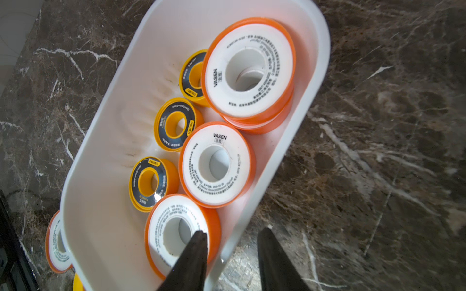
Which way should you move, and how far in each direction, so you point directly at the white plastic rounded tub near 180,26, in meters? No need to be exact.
0.06 m to the left / 0.11 m up.

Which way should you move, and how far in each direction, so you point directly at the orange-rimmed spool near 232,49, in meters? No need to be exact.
0.00 m to the left / 0.09 m up.

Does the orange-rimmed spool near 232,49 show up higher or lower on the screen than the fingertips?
Higher.

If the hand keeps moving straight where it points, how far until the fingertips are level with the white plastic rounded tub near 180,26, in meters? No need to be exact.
0.14 m.

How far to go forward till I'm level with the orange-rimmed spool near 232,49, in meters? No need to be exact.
0.08 m.

